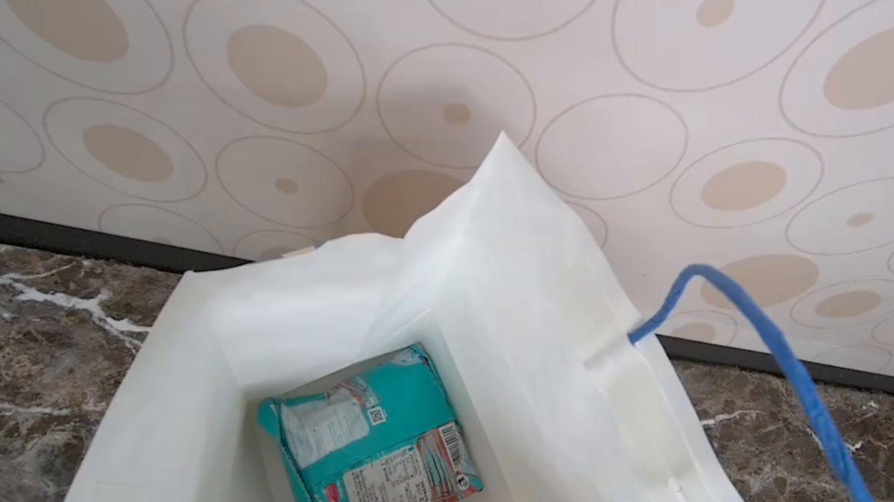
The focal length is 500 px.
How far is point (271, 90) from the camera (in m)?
0.321
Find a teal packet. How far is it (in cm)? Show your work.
Position in the image: (373, 440)
Edge pixels: (293, 494), (457, 420)
Span in pixels = √((457 - 293)² + (494 - 420)²) = 180 px
Physical span ≈ 12.9 cm
Depth = focal length × physical span / span in pixels = 500 × 12.9 / 180 = 35.8 cm
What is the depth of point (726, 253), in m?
0.458
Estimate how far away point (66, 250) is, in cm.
42.9
